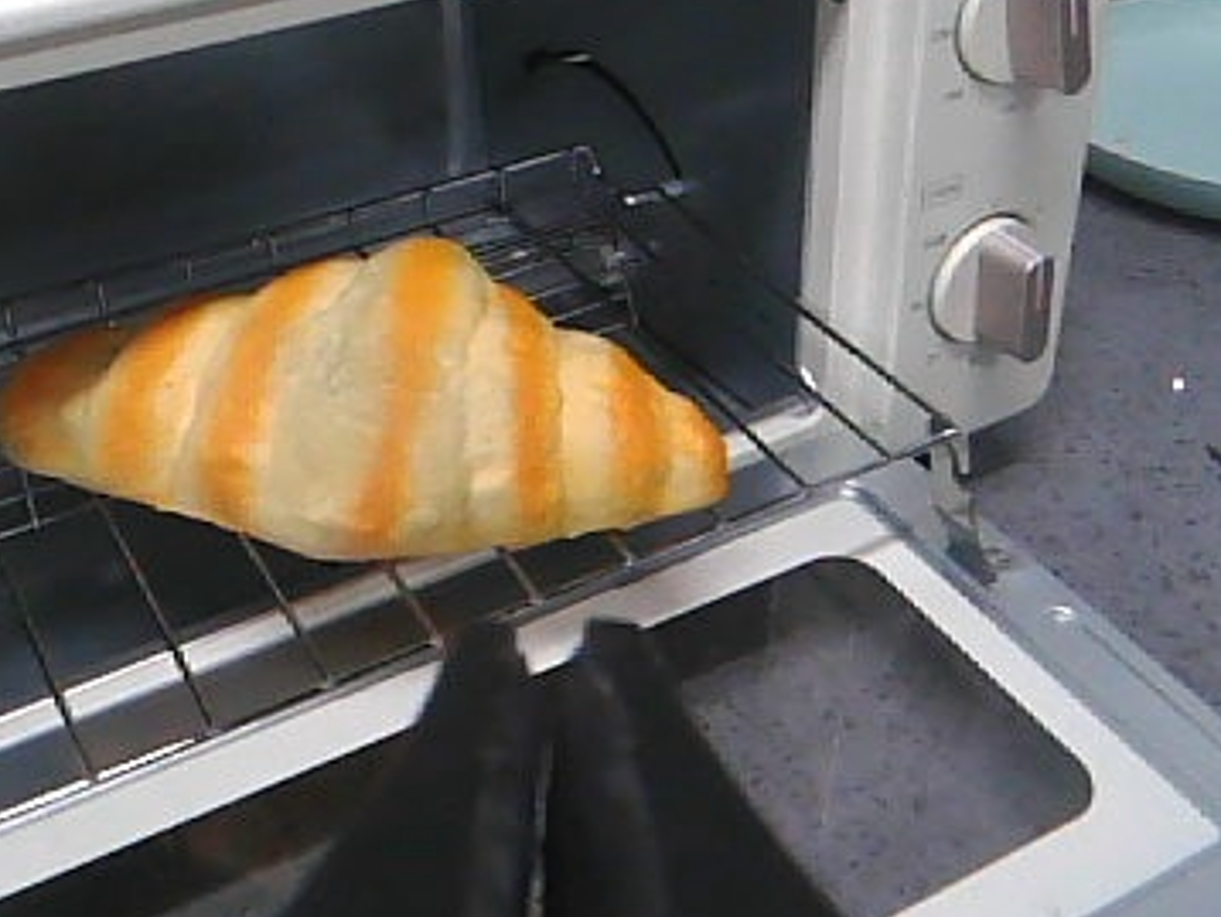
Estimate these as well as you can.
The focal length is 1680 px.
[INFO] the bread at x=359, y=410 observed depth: 0.321 meters
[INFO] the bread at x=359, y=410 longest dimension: 0.139 meters
